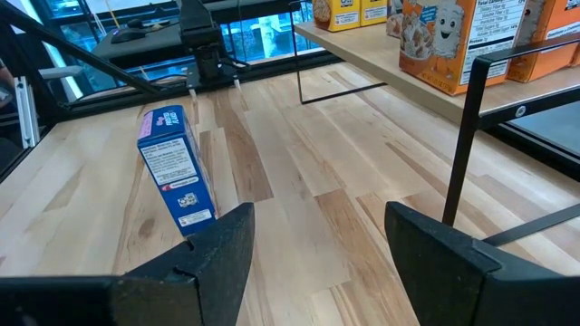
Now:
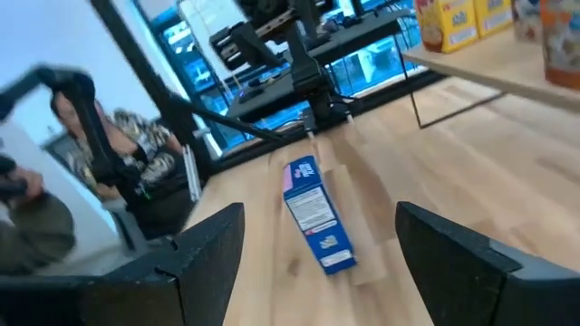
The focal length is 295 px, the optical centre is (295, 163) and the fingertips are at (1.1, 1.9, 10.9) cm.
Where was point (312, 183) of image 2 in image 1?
[174, 133]
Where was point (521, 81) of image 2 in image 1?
[382, 65]
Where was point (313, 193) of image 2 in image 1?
[174, 143]
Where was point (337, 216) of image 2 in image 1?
[200, 174]
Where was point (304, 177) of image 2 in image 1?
[166, 125]
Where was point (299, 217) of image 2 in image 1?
[155, 170]
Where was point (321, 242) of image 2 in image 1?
[179, 199]
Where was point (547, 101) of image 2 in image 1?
[398, 89]
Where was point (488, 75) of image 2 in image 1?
[359, 56]
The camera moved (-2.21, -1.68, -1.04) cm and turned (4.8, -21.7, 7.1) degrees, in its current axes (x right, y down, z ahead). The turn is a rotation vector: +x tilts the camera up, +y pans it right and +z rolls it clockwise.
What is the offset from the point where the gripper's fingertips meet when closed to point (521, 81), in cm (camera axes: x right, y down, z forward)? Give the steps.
Same point in image 1: (382, 65)
Lens distortion: small
With the camera's turn undone = (382, 65) rotated by (-4.8, 21.7, -7.1) degrees = (506, 56)
Disparity in y = 56 - 81 = -25 px
Pixels from centre = 56 - 163 = -107 px
Depth = (focal length * move down - pixels from centre * move ahead) / disparity = (295 * (-1.68) - (-107) * (-1.04)) / (-25) = (-495.6 - 111.28) / (-25) = -606.88 / (-25) = 24.3 cm
Right of the camera ≈ 18.8 cm
Down from the camera ≈ -6.9 cm
Offset = (right, down, depth) - fingertips = (18.8, -6.9, 24.3) - (1.1, 1.9, 10.9) = (17.7, -8.8, 13.4) cm
Between the fingers? no
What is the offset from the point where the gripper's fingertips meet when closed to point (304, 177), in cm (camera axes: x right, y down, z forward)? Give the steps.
Same point in image 1: (166, 125)
Lens distortion: small
With the camera's turn undone = (166, 125) rotated by (-4.8, 21.7, -7.1) degrees = (283, 160)
Disparity in x = 283 - 304 = -21 px
Pixels from centre = 283 - 295 = -12 px
Depth = (focal length * move right - pixels from centre * move ahead) / disparity = (295 * (-2.21) - (-12) * (-1.04)) / (-21) = (-651.95 - 12.48) / (-21) = -664.43 / (-21) = 31.6 cm
Right of the camera = (x - centre x) * depth / focal length = (304 - 295) * 31.6 / 295 = 1.0 cm
Down from the camera = (y - centre y) * depth / focal length = (177 - 163) * 31.6 / 295 = 1.5 cm
Offset = (right, down, depth) - fingertips = (1.0, 1.5, 31.6) - (1.1, 1.9, 10.9) = (-0.1, -0.4, 20.7) cm
Between the fingers? no
